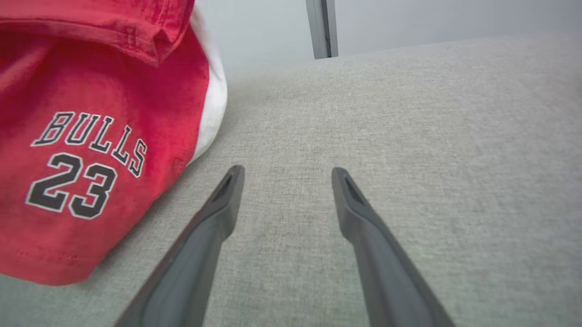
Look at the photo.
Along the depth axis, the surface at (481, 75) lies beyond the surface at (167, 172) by 3.9 centimetres.
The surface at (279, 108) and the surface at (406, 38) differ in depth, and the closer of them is the surface at (279, 108).
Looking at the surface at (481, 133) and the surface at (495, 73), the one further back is the surface at (495, 73).
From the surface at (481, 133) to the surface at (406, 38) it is 48.8 centimetres.
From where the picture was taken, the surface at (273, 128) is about 20.1 centimetres away.
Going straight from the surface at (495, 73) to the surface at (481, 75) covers 1.2 centimetres.
